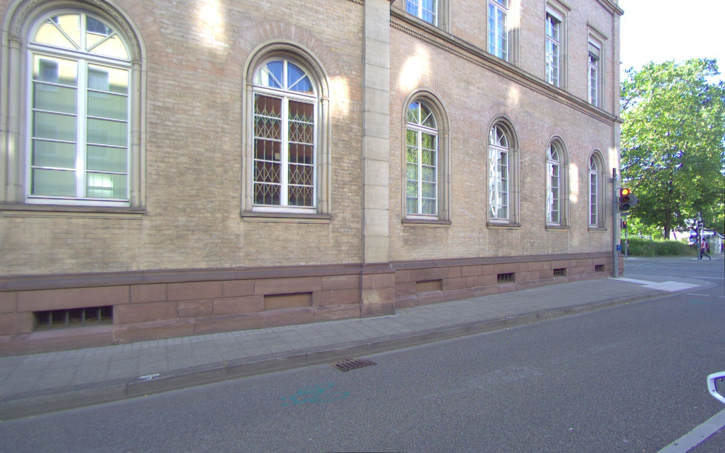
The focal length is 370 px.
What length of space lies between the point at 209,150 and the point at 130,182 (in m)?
1.16

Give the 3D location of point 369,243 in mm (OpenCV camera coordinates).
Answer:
(76, 254, 6972)

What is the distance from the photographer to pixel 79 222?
4.97 metres

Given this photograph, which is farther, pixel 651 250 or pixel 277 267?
pixel 651 250

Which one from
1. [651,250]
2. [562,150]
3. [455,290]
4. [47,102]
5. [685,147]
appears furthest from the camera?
[651,250]

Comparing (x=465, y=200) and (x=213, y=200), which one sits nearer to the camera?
(x=213, y=200)

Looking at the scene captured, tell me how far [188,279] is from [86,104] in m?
2.97

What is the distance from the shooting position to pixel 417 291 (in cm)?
807

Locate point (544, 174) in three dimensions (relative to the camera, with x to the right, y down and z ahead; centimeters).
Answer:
(552, -162, 1147)

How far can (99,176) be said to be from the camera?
562 cm

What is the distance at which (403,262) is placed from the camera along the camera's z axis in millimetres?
7828

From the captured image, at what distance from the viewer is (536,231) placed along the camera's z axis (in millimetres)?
11271

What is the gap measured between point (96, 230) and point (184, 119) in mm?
1921

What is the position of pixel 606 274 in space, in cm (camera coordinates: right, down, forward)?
(901, 161, 1390)

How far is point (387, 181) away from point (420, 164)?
1.49 m

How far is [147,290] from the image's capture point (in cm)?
526

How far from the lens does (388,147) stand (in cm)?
770

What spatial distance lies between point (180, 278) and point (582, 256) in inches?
504

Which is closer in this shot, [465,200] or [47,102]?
[47,102]

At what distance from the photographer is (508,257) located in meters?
10.2

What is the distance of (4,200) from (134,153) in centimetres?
153

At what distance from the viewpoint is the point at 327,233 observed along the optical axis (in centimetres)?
668

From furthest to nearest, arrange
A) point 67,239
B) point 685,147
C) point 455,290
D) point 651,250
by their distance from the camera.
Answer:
1. point 651,250
2. point 685,147
3. point 455,290
4. point 67,239
